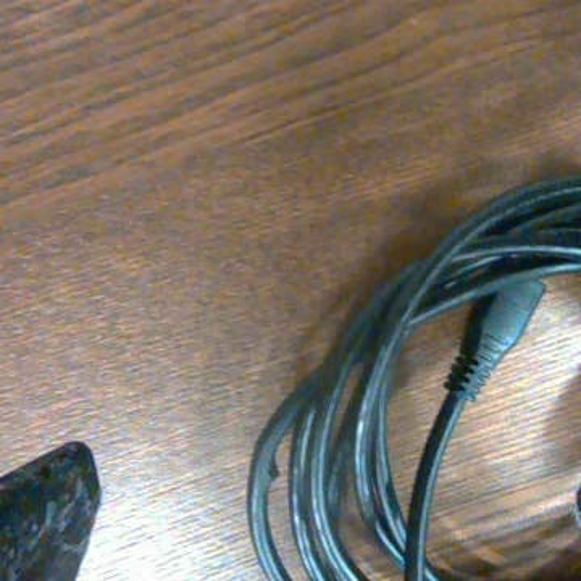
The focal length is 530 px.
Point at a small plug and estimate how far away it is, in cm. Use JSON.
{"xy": [501, 315], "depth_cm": 14.3}
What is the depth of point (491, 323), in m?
0.144
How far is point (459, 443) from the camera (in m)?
0.162
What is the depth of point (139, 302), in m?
0.153
